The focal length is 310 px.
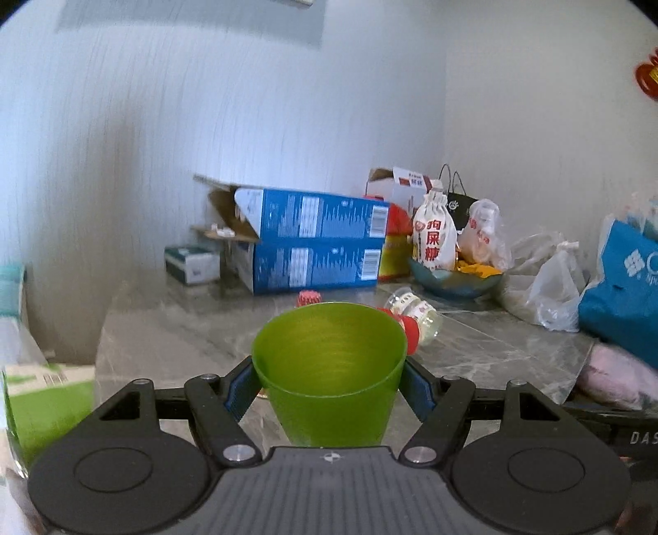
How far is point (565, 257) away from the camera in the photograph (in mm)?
608

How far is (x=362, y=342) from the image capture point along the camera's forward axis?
16.8 centimetres

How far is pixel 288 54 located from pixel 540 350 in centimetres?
95.3

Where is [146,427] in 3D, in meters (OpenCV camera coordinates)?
(-0.046, 0.034, 0.062)

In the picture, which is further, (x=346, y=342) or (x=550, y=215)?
(x=550, y=215)

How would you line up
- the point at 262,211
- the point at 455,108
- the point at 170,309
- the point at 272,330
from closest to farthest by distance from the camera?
1. the point at 272,330
2. the point at 170,309
3. the point at 262,211
4. the point at 455,108

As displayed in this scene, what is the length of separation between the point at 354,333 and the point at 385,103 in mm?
1013

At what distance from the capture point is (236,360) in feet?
1.175

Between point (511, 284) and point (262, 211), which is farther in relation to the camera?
point (511, 284)

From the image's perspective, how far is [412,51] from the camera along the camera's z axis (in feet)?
2.907

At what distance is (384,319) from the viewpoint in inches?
6.22

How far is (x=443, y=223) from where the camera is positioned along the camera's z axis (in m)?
0.653

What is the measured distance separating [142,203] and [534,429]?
2.602 feet

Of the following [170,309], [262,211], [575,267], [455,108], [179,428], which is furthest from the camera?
[455,108]

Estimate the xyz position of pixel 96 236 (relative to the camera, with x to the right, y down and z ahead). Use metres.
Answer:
(-0.557, -0.135, 0.574)

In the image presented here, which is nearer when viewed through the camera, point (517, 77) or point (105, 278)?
point (105, 278)

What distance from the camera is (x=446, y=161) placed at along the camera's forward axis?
1.103m

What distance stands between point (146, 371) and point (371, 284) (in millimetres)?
549

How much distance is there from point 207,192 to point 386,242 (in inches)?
18.37

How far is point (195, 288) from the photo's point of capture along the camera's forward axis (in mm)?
596

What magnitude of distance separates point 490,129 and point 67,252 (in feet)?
4.566

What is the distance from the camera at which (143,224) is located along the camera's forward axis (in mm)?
639

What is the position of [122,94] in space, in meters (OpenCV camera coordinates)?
(-0.493, -0.475, 0.494)
